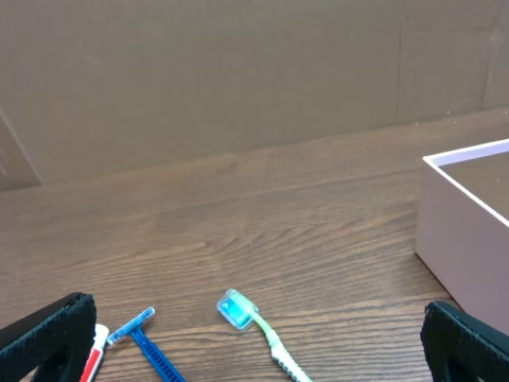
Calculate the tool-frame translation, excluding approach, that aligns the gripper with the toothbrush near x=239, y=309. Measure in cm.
Left: 1.5 cm, down: 14.8 cm.
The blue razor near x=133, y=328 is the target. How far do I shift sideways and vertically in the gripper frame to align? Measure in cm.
Left: 10.7 cm, down: 16.3 cm.
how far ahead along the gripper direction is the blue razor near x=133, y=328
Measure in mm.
143 mm.
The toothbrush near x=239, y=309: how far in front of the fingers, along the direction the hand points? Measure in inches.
5.9 in.
